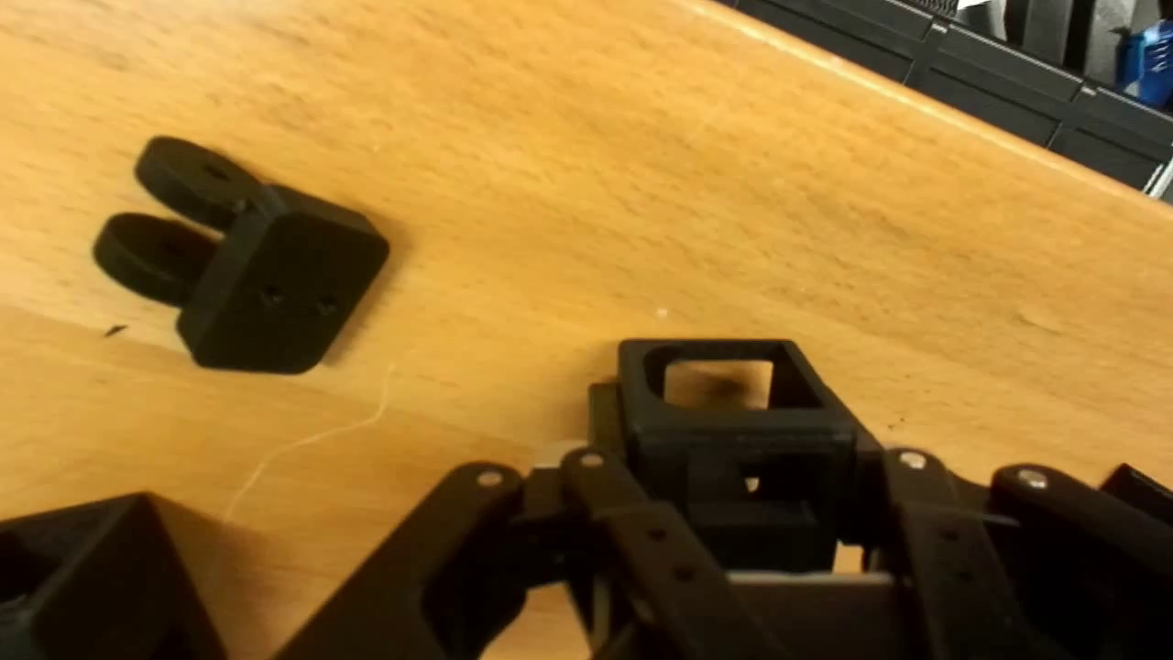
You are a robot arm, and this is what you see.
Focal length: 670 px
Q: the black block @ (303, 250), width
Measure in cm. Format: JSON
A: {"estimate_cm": 3.1}
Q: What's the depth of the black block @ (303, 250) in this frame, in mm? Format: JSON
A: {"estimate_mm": 134}
